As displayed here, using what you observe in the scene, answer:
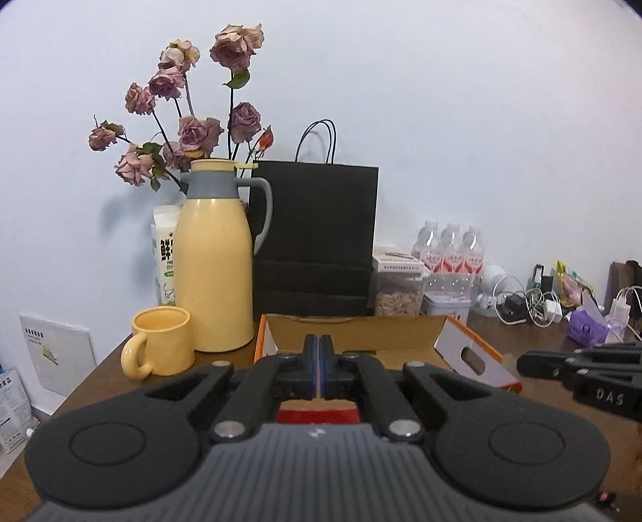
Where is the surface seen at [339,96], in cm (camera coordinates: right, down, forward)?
(5.0, -40.5, 62.9)

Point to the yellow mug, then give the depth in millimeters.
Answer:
[160,341], 373 millimeters

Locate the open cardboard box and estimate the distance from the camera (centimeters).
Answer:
(361,333), 49.8 centimeters

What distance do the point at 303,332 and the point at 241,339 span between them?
11.1 centimetres

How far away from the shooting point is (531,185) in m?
0.693

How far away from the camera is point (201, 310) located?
0.451 meters

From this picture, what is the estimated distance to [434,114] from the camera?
64.4 centimetres

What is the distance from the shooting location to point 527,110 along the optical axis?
0.636 meters

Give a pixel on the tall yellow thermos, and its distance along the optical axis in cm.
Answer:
(214, 257), 44.3 cm

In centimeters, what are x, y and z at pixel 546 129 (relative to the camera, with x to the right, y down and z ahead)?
(70.3, -42.6, 65.0)

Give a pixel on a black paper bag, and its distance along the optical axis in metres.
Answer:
(316, 240), 0.599 metres

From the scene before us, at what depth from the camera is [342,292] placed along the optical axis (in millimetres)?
618

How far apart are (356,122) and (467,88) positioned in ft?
1.110

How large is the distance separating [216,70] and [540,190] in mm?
960

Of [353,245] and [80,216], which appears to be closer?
[353,245]

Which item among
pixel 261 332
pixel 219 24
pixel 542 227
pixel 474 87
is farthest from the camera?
pixel 542 227

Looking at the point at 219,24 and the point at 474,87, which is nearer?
the point at 219,24

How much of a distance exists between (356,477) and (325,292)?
0.574 metres

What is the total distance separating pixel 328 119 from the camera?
642mm

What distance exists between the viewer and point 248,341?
512mm

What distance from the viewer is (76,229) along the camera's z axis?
66.7cm
